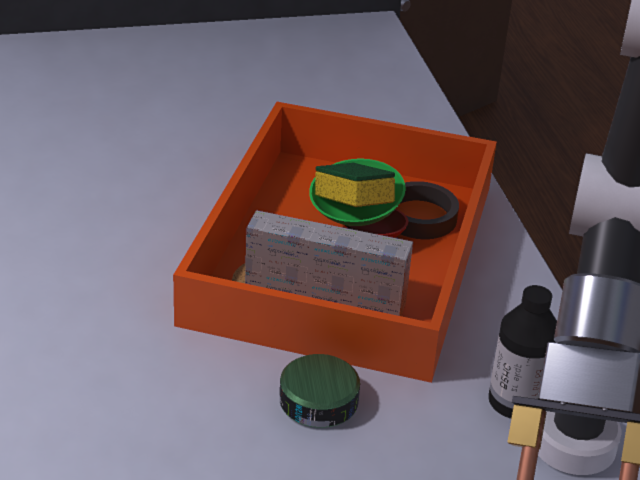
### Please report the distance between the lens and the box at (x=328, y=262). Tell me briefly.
Depth: 4.8 feet.

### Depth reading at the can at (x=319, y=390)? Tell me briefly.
Around 4.5 feet.

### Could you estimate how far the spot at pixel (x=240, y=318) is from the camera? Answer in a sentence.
The depth is 4.8 feet.

